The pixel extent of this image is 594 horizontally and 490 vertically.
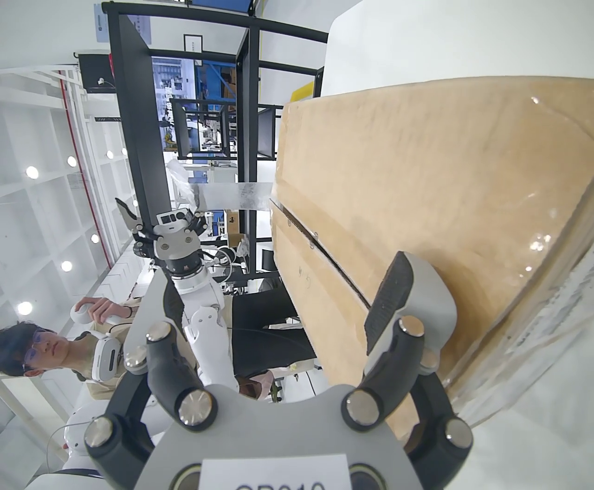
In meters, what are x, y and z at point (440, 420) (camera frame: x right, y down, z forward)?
(0.043, 0.052, 0.062)

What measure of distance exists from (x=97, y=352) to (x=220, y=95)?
322.1 centimetres

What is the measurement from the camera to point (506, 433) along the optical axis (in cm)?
20.0

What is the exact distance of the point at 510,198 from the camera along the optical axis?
0.223 feet

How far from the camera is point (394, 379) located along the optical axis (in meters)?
0.063

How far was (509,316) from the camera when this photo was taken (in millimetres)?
71

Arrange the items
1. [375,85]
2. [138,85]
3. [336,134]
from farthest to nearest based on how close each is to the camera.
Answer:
[138,85] → [375,85] → [336,134]

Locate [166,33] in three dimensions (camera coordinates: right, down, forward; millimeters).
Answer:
(-1534, -2533, 2552)

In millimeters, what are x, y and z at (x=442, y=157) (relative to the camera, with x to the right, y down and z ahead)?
(61, -34, 89)

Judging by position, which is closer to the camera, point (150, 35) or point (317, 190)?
point (317, 190)

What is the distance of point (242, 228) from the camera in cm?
101.9

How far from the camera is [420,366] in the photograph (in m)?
0.074

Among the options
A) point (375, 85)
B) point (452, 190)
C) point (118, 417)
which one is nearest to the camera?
point (118, 417)

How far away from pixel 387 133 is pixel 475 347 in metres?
0.105

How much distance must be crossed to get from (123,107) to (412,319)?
0.769 meters

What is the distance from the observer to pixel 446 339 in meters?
0.077

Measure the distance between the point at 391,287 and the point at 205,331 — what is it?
438 mm

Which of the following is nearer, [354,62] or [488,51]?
[488,51]

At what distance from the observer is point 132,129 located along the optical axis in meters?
0.577

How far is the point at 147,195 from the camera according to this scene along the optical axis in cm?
65.5

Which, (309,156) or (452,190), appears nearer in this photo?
(452,190)

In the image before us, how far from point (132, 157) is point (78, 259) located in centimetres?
499.5

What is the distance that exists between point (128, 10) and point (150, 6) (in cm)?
5.2
